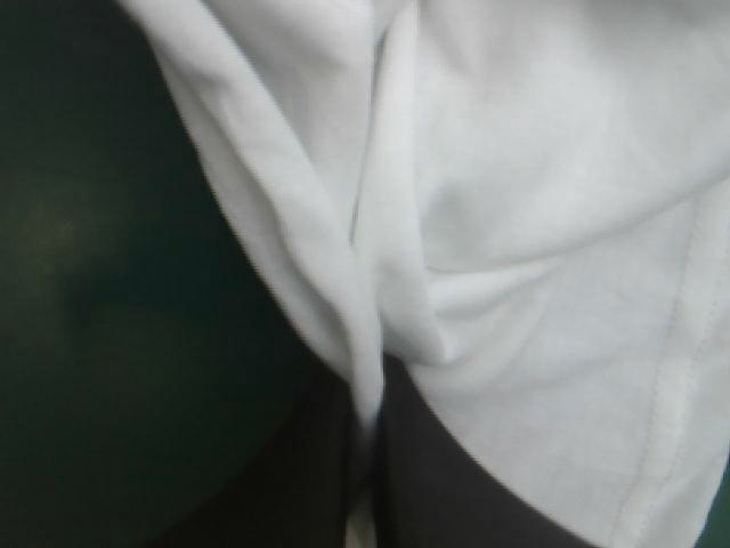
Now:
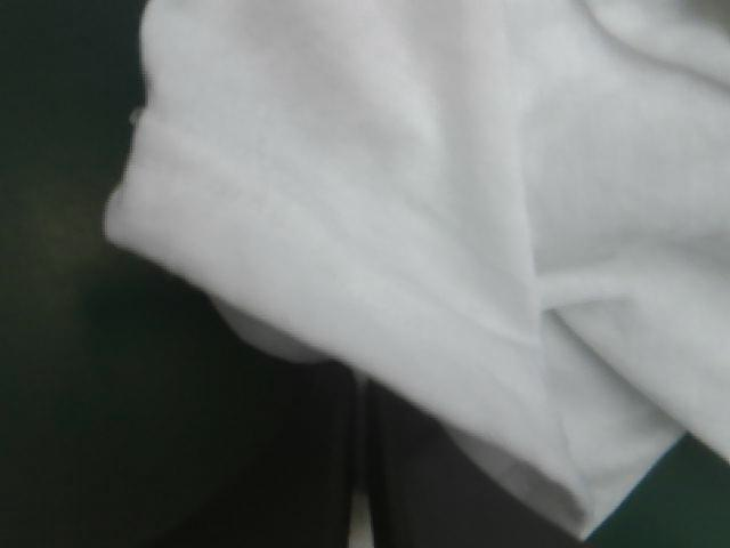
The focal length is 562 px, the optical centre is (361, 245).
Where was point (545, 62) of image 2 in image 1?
out of view
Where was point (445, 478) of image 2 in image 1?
on the gripper
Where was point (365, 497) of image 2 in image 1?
on the gripper
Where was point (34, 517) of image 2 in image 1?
out of view
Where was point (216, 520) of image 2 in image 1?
on the gripper
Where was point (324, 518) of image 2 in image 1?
on the gripper
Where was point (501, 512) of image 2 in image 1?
on the gripper
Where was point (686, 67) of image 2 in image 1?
out of view
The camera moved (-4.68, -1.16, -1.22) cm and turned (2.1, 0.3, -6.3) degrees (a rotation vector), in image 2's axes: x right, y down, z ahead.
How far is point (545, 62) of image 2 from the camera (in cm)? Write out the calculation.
Match in image 1: out of view, so can't triangulate
Depth ≈ 11.1 cm
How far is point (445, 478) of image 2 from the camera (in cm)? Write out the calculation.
Match in image 1: it moves with the camera, so can't triangulate
Depth ≈ 7.3 cm
